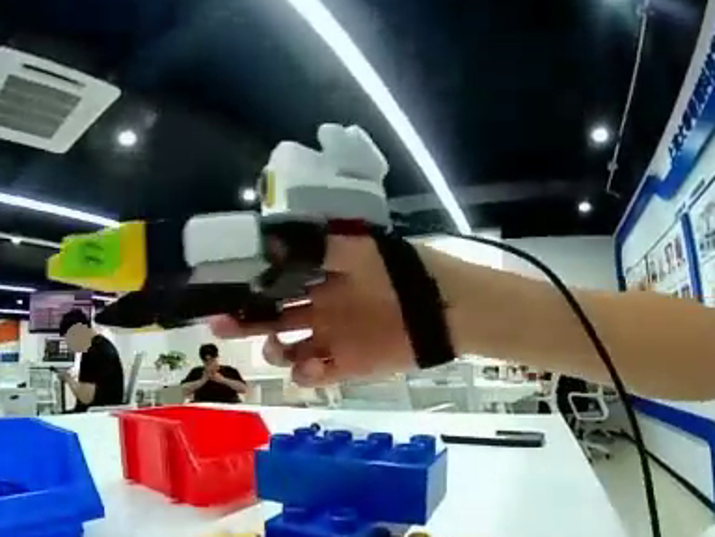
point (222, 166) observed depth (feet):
11.6
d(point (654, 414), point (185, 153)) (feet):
16.0
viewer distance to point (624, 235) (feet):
12.6
